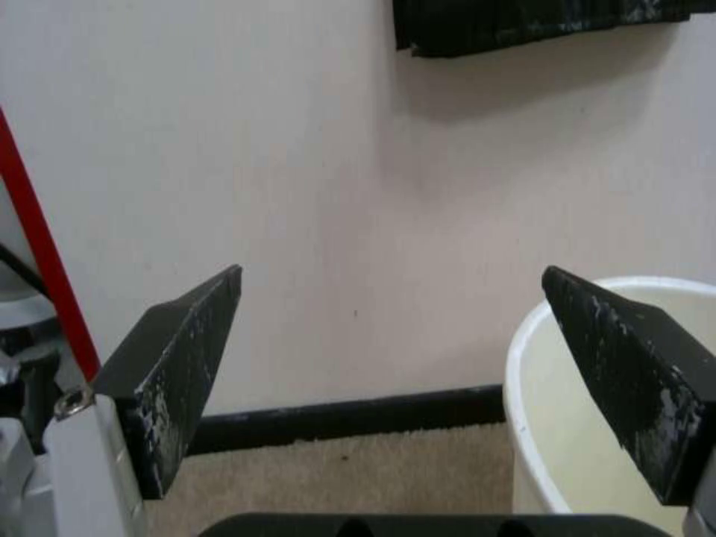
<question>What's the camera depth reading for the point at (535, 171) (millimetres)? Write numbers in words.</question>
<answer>Four hundred twenty-eight millimetres.</answer>
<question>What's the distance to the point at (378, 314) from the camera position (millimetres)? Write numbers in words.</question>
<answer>Four hundred ninety-four millimetres.</answer>
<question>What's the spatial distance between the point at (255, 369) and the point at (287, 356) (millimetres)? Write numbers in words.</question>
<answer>Fifty-one millimetres.</answer>
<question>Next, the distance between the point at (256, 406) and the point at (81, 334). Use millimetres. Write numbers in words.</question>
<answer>Two hundred eighty-five millimetres.</answer>
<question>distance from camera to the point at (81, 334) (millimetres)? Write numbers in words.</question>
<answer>Five hundred fifty-four millimetres.</answer>
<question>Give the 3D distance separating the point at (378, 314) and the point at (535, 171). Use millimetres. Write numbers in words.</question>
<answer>Two hundred thirty-six millimetres.</answer>
